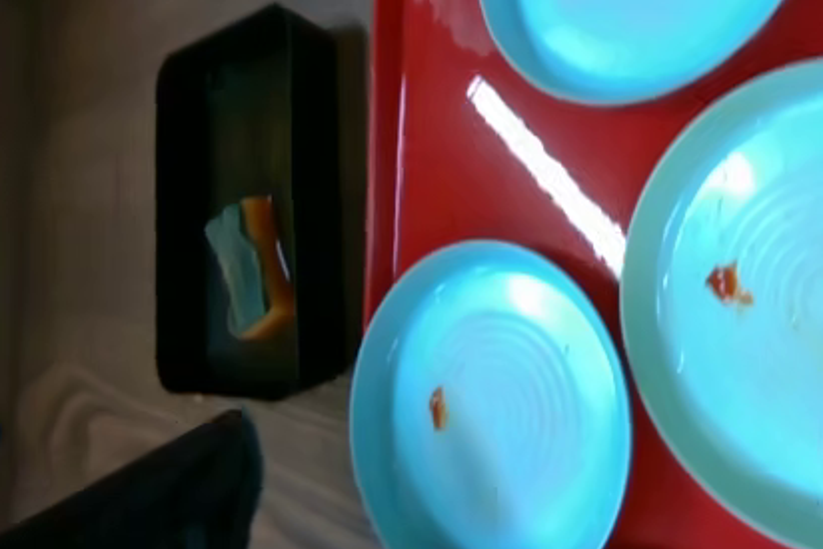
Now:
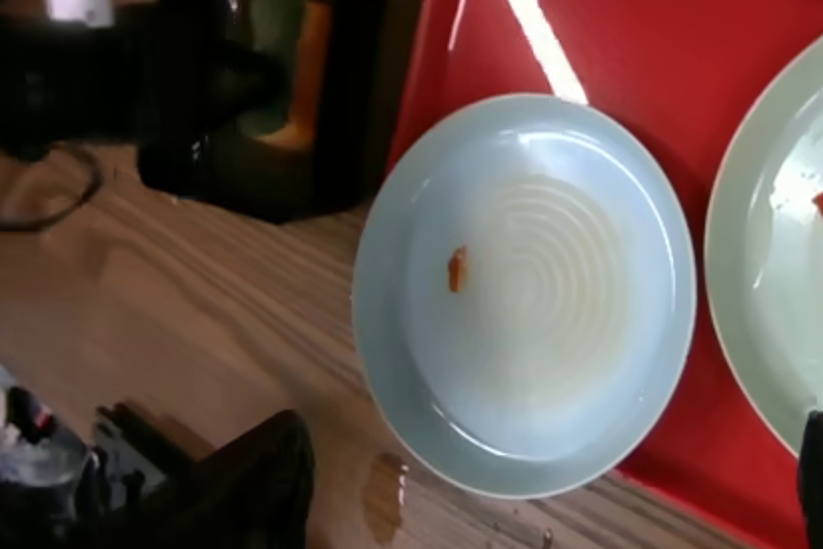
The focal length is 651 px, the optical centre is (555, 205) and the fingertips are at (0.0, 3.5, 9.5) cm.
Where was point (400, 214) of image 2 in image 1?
[381, 371]
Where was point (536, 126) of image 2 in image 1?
[474, 270]
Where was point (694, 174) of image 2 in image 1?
[603, 282]
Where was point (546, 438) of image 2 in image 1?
[539, 548]
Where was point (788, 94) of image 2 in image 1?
[659, 200]
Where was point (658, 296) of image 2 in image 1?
[600, 395]
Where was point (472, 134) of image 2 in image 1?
[425, 287]
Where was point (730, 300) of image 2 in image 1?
[658, 386]
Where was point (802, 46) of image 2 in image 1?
[655, 160]
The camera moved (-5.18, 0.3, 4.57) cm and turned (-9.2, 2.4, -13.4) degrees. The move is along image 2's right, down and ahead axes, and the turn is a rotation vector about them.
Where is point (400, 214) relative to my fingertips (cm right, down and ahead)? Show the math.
Same point in image 1: (381, 371)
Lens distortion: small
With the camera's turn undone = (381, 371) rotated by (9.2, -2.4, 13.4) degrees = (334, 218)
Disparity in x = 334 - 400 = -66 px
Pixels from centre = 334 - 555 = -221 px
Depth = (focal length × move right - pixels from centre × move ahead) / disparity = (651 × (-5.18) - (-221) × 4.57) / (-66) = (-3372.18 - (-1009.97)) / (-66) = -2362.21 / (-66) = 35.8 cm
Right of the camera = (x - centre x) × depth / focal length = (400 - 555) × 35.8 / 651 = -8.5 cm
Down from the camera = (y - centre y) × depth / focal length = (214 - 205) × 35.8 / 651 = 0.5 cm
Offset = (right, down, depth) - fingertips = (-8.5, 0.5, 35.8) - (0.0, 3.5, 9.5) = (-8.5, -3.0, 26.3) cm
Between the fingers? no
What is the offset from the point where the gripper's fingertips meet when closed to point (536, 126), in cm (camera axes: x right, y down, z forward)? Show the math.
Same point in image 1: (474, 270)
Lens distortion: small
With the camera's turn undone = (474, 270) rotated by (9.2, -2.4, 13.4) degrees = (446, 142)
Disparity in x = 446 - 536 = -90 px
Pixels from centre = 446 - 555 = -109 px
Depth = (focal length × move right - pixels from centre × move ahead) / disparity = (651 × (-5.18) - (-109) × 4.57) / (-90) = (-3372.18 - (-498.13)) / (-90) = -2874.05 / (-90) = 31.9 cm
Right of the camera = (x - centre x) × depth / focal length = (536 - 555) × 31.9 / 651 = -0.9 cm
Down from the camera = (y - centre y) × depth / focal length = (126 - 205) × 31.9 / 651 = -3.9 cm
Offset = (right, down, depth) - fingertips = (-0.9, -3.9, 31.9) - (0.0, 3.5, 9.5) = (-0.9, -7.4, 22.4) cm
Between the fingers? no
